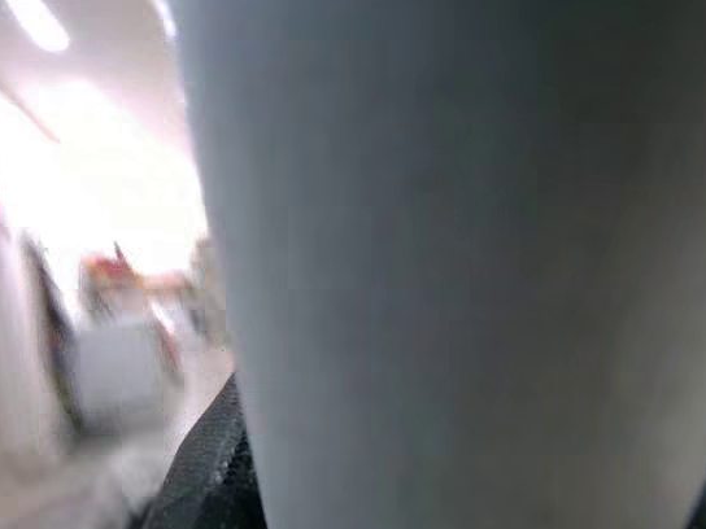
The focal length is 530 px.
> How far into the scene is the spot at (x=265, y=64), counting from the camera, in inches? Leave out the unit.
1.8
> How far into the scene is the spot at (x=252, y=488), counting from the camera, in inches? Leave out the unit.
2.6
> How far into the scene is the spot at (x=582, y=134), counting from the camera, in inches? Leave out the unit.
1.5
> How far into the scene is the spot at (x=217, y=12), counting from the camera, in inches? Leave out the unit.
1.8
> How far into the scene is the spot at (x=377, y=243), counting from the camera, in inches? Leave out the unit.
1.8
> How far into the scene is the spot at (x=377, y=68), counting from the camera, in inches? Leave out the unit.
1.6
